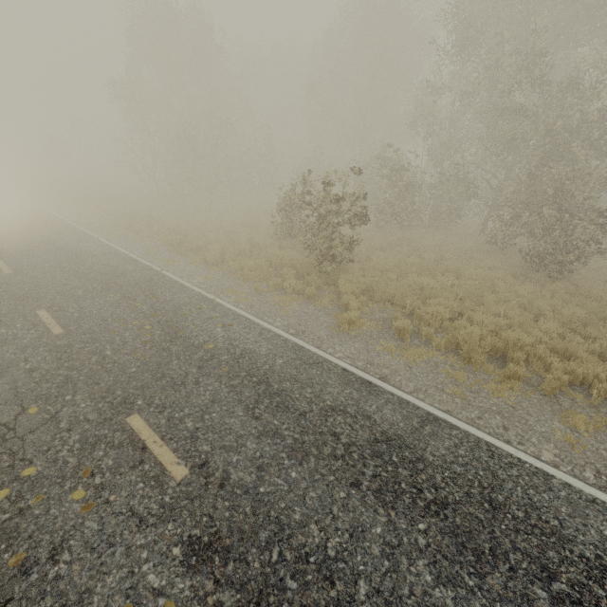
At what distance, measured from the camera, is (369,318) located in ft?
28.8

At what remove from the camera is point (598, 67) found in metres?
11.3

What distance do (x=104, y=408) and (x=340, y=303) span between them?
6234 mm

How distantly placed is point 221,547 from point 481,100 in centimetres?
1912

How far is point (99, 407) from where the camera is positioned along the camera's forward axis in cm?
493

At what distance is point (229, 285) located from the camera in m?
10.3

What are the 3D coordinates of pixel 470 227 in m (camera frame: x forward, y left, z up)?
(20.59, -11.36, 5.18)

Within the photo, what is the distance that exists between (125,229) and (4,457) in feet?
47.7

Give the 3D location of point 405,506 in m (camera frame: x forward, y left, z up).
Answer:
(3.81, -1.28, -2.55)

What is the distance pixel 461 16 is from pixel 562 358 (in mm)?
16012

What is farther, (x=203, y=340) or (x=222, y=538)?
(x=203, y=340)

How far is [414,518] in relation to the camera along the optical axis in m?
3.69

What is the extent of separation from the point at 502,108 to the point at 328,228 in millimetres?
10113

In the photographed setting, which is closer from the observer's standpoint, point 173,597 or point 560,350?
point 173,597

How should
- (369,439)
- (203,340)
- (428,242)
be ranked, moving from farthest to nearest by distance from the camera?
1. (428,242)
2. (203,340)
3. (369,439)

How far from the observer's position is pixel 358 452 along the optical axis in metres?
4.48

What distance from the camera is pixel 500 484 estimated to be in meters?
4.21

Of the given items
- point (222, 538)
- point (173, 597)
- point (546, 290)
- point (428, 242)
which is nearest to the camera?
point (173, 597)

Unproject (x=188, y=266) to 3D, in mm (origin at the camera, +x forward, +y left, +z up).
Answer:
(11648, 4423, 1401)

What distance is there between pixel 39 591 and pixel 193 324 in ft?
16.6

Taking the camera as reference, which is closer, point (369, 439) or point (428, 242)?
point (369, 439)

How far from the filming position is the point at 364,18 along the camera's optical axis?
25.9m

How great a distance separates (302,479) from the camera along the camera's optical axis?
13.3ft
